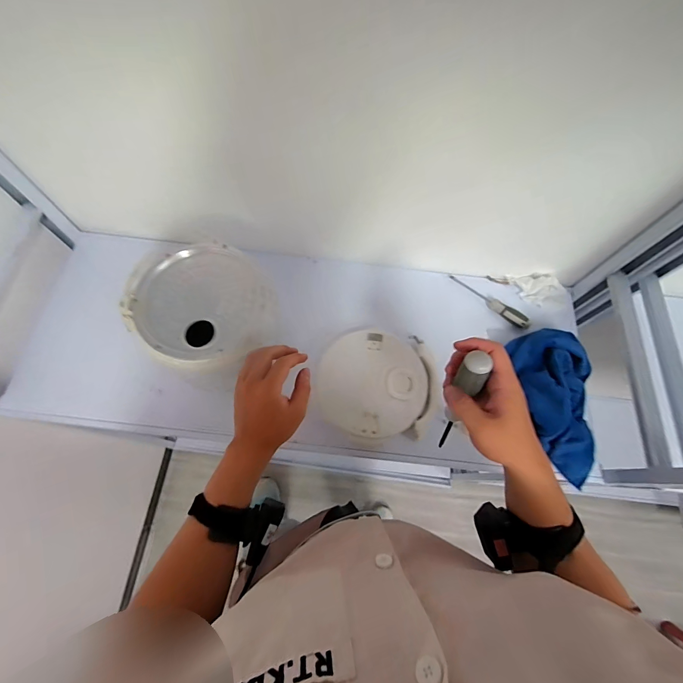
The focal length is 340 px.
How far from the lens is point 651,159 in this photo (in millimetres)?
566

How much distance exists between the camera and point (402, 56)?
2.090 feet

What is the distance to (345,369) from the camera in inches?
24.76

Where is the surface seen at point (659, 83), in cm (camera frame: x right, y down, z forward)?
(49.2, -39.8, 52.7)

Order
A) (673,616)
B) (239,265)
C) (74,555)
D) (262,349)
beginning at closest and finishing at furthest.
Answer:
(262,349)
(239,265)
(74,555)
(673,616)

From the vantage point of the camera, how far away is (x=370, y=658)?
205mm

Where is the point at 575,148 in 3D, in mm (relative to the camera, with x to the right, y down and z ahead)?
(433, -356, 630)

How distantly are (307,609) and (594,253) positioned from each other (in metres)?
0.80

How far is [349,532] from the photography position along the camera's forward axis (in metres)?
0.35

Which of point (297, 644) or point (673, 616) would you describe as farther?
point (673, 616)

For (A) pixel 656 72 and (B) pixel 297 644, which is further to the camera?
(A) pixel 656 72

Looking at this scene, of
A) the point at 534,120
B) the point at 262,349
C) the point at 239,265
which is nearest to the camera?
the point at 262,349

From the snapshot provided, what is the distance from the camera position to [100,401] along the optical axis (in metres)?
0.81

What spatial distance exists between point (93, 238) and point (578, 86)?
104.9cm

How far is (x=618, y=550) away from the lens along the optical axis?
150.0cm

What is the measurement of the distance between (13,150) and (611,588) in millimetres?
1054

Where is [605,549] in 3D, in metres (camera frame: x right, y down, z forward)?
(1.168, 0.920, 1.509)

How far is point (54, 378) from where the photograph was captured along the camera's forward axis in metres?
0.72

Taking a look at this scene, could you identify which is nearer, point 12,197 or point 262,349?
point 262,349

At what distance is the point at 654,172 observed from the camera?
57.1 cm

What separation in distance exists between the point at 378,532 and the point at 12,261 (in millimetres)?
791

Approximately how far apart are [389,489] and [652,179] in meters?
1.28

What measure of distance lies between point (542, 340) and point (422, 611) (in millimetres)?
540
